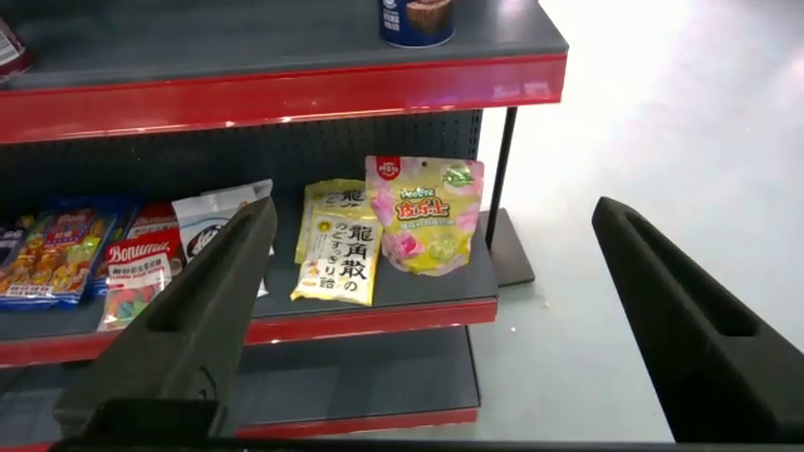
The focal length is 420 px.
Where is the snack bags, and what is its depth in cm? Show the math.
Position in the image: (339, 245)
Edge pixels: (307, 250), (375, 260)
Size in the image = sqrt((375 - 307)^2 + (260 - 250)^2) = 69 px
Actual size ≈ 11.8 cm
Depth = focal length * actual size / size in the image = 420 * 11.8 / 69 = 71.8 cm
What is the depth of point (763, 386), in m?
0.069
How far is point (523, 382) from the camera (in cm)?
111.2
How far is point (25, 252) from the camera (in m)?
0.713
